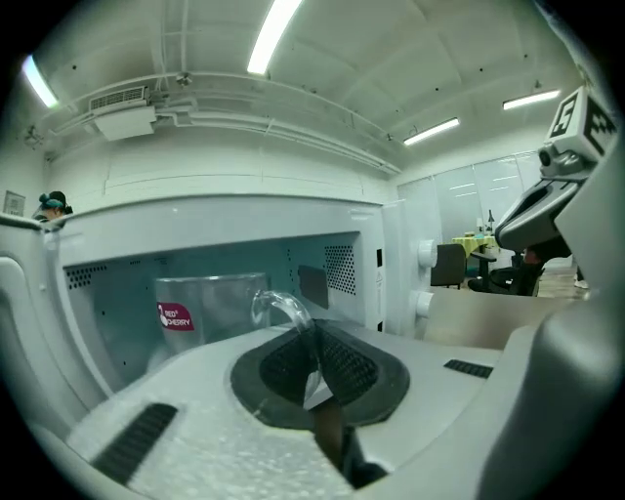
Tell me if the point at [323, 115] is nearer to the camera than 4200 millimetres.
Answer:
Yes
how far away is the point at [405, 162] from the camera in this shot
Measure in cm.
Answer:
It's 351.8 centimetres away.
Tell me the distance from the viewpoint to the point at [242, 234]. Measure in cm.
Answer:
Somewhere near 10.0 centimetres.
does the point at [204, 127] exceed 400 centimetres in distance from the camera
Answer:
No
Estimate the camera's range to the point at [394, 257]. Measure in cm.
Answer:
Approximately 16.9 centimetres.
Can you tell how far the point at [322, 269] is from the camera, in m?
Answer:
The point at [322, 269] sits about 0.243 metres away.
